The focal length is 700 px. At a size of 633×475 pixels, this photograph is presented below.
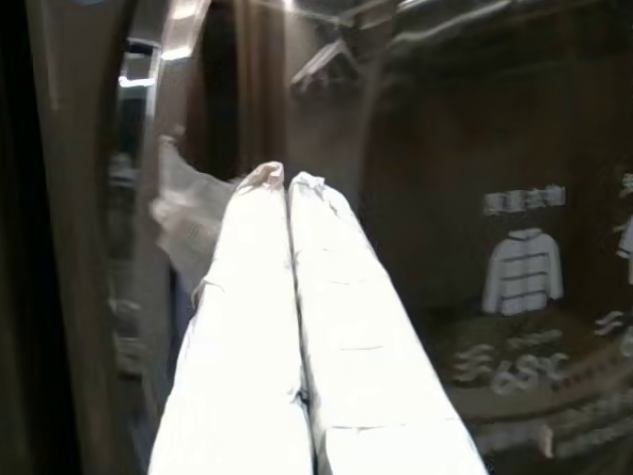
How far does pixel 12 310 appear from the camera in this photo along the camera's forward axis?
0.509 m

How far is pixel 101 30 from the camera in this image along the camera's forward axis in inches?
16.63

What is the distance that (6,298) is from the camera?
505 mm

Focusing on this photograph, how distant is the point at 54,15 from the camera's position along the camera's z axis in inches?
16.59

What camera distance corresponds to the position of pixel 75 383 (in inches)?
20.61
